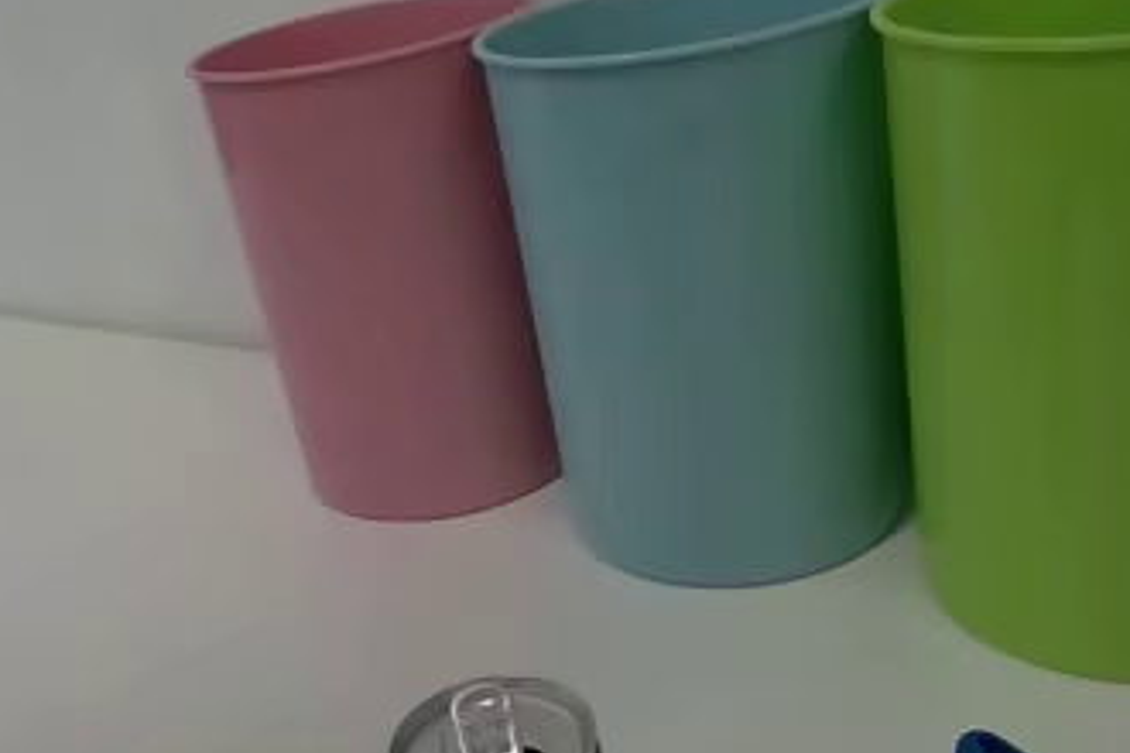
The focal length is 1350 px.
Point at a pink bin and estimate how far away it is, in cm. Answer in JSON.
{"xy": [371, 196], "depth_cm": 58.1}
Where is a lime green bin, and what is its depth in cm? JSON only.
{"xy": [1090, 203], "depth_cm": 39.1}
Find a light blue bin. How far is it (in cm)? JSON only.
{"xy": [707, 217], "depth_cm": 48.4}
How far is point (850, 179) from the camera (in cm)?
48.5
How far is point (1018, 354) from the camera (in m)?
0.430
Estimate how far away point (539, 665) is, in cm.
53.2
